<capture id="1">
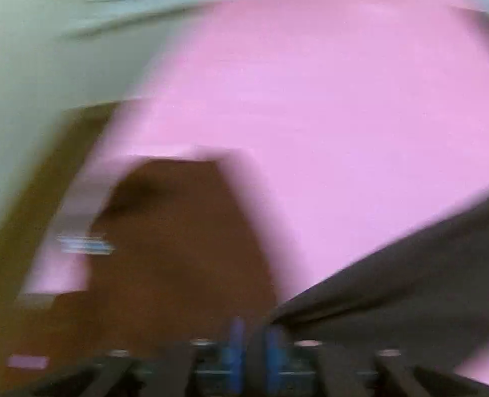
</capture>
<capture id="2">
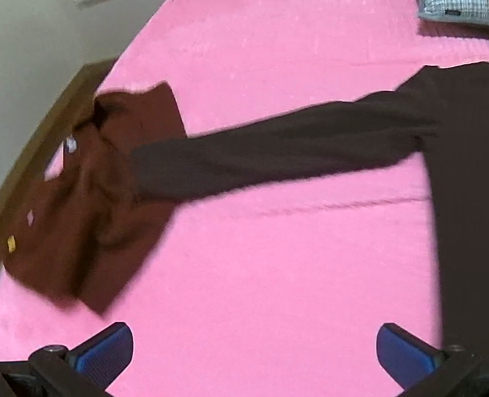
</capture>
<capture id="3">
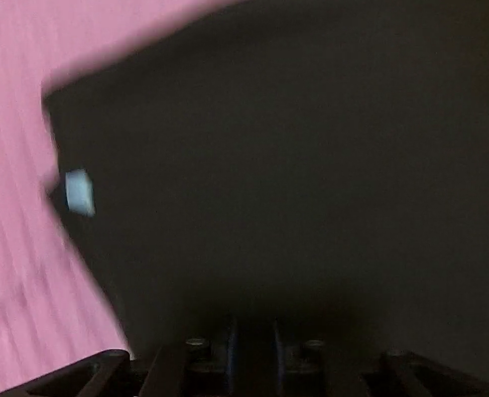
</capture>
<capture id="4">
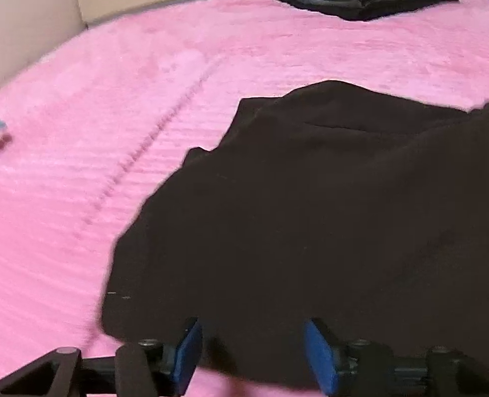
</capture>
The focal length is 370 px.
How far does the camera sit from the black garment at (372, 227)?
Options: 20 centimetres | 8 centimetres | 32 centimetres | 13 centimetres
20 centimetres
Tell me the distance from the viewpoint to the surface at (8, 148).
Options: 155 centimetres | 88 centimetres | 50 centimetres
50 centimetres
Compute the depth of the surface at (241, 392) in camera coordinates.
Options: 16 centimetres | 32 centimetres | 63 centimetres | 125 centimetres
16 centimetres
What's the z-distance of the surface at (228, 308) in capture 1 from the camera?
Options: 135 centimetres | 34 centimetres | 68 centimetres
34 centimetres
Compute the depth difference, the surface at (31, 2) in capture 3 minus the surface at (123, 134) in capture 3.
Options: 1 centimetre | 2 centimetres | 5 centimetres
5 centimetres
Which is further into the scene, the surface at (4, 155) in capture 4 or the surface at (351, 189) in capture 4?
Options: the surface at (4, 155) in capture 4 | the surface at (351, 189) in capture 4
the surface at (4, 155) in capture 4
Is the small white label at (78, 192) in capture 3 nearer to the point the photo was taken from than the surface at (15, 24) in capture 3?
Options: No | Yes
Yes
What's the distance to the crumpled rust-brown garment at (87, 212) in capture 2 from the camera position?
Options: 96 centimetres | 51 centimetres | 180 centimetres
51 centimetres
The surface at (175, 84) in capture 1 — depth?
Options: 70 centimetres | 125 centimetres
70 centimetres
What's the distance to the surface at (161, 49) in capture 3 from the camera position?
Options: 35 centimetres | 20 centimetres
20 centimetres
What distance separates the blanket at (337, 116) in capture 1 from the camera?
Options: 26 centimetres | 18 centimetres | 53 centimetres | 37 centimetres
53 centimetres
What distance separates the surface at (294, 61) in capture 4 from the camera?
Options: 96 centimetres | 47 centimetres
47 centimetres
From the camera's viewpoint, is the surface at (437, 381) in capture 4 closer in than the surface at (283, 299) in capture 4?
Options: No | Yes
Yes
